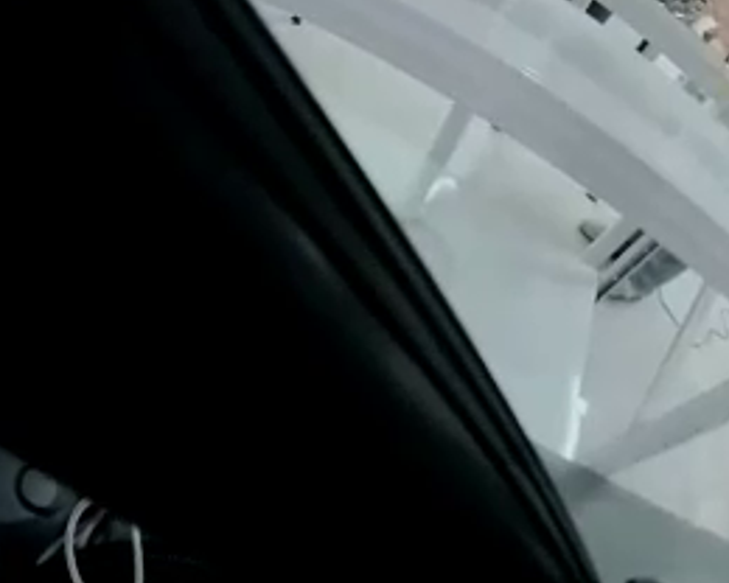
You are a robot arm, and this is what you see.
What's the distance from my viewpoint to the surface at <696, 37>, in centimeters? approximately 62.4cm
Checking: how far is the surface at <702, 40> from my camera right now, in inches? approximately 24.4in
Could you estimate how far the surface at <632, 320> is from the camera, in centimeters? approximately 125.1cm
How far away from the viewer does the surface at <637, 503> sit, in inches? approximately 19.0in
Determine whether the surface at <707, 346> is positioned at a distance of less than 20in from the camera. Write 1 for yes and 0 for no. 0
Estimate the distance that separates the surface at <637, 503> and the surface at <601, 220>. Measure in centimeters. approximately 133.2cm
